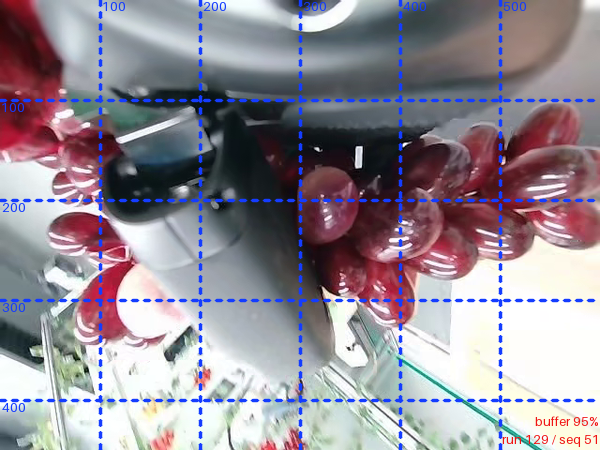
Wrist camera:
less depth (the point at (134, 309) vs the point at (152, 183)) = The point at (152, 183)
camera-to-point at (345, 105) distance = 7 cm
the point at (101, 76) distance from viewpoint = 6 cm
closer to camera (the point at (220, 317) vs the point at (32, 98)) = The point at (220, 317)
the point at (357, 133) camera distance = 8 cm
